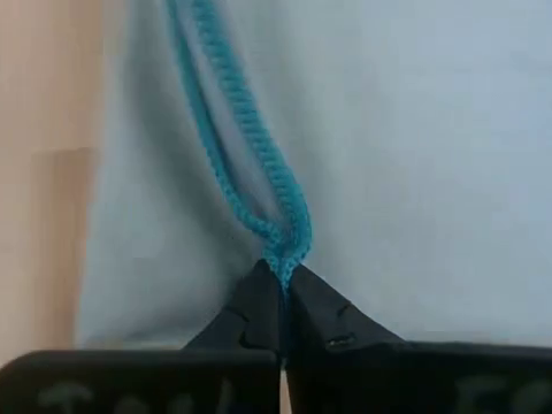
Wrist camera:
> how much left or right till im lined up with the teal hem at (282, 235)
0.2 in right
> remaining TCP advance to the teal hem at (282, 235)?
0.8 in
